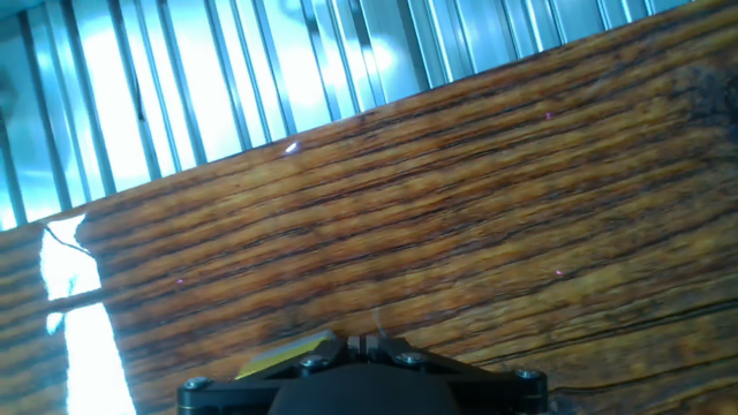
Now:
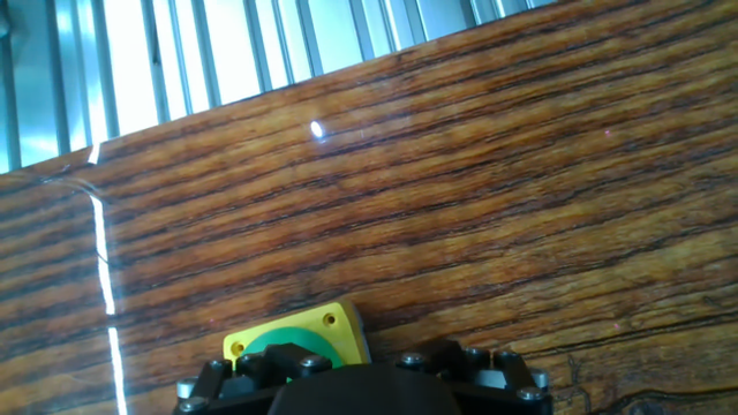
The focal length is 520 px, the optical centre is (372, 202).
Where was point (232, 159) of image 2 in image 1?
[221, 211]
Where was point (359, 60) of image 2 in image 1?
[328, 121]
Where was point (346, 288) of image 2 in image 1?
[325, 318]
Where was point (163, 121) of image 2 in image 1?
[154, 175]
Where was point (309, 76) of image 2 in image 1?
[285, 135]
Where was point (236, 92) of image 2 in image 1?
[219, 146]
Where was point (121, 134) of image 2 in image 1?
[117, 190]
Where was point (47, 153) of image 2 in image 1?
[49, 205]
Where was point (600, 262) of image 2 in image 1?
[527, 290]
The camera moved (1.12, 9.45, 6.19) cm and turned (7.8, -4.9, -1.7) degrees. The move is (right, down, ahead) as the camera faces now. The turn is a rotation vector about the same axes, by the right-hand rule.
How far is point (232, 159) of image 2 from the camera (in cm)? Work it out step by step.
Same point in image 1: (221, 211)
Lens distortion: small
Corrected for the turn = (221, 211) rotated by (-7.8, 4.9, 1.7) degrees = (266, 278)
Disparity in y = 278 − 159 = 119 px
Pixels from centre = 278 − 202 = 76 px
Depth = (focal length × move down − pixels from centre × move ahead) / disparity = (520 × 9.45 − 76 × 6.19) / 119 = (4914 − 470.44) / 119 = 4443.56 / 119 = 37.3 cm
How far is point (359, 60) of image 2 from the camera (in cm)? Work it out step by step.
Same point in image 1: (328, 121)
Lens distortion: small
Corrected for the turn = (328, 121) rotated by (-7.8, 4.9, 1.7) degrees = (374, 192)
Disparity in y = 192 − 60 = 132 px
Pixels from centre = 192 − 202 = -10 px
Depth = (focal length × move down − pixels from centre × move ahead) / disparity = (520 × 9.45 − (-10) × 6.19) / 132 = (4914 − (-61.9)) / 132 = 4975.9 / 132 = 37.7 cm
